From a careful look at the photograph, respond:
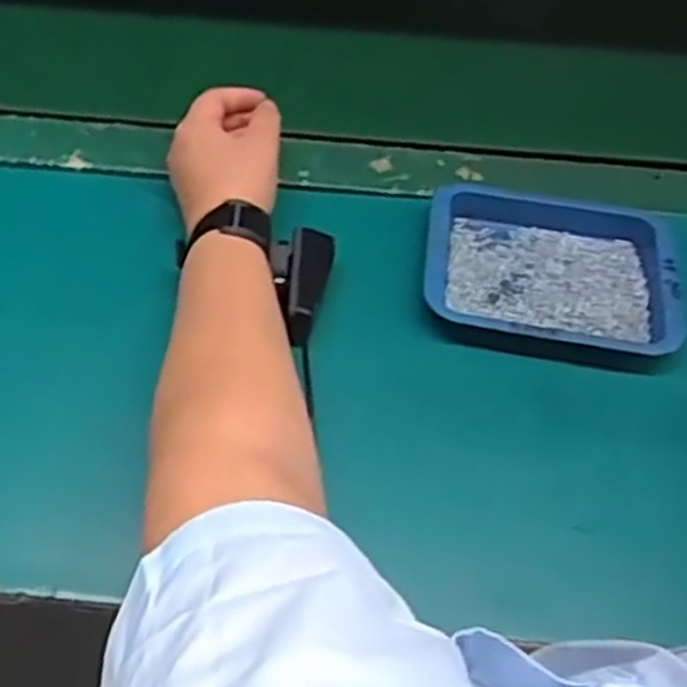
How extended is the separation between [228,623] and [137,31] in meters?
0.62

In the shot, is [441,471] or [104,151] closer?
[441,471]

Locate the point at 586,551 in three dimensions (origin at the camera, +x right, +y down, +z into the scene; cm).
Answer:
(12.9, 11.1, 51.4)

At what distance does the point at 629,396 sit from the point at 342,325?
17.9 centimetres

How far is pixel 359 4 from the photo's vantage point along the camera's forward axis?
991 millimetres

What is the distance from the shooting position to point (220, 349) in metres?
0.42

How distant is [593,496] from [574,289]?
5.59 inches

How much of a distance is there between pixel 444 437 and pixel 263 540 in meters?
0.25

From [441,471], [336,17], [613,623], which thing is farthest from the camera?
[336,17]

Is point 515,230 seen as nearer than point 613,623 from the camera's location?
No

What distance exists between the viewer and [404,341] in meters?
0.58

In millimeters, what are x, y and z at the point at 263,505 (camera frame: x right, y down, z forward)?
(-30, 60, 339)

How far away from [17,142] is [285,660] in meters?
0.51

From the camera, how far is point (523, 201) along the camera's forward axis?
63.0 cm

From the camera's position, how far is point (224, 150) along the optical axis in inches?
22.46

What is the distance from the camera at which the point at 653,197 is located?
67.5 centimetres

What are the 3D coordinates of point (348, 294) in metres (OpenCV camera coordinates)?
(0.002, -0.032, 0.588)

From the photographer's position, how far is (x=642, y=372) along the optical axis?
1.914ft

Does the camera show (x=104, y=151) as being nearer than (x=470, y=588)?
No

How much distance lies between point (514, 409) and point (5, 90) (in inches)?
20.55

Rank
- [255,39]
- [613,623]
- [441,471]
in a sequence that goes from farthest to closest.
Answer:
[255,39] → [441,471] → [613,623]

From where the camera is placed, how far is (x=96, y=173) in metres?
0.63

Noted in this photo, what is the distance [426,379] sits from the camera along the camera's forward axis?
0.57 meters
